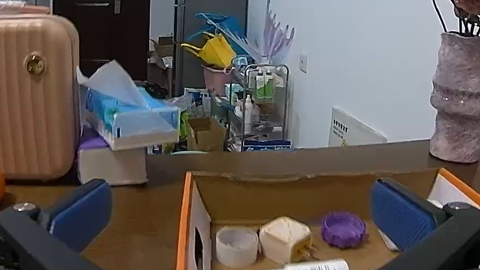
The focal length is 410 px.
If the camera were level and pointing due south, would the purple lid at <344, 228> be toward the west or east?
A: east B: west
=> B
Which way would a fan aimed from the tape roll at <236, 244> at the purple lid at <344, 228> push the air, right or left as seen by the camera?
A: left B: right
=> B
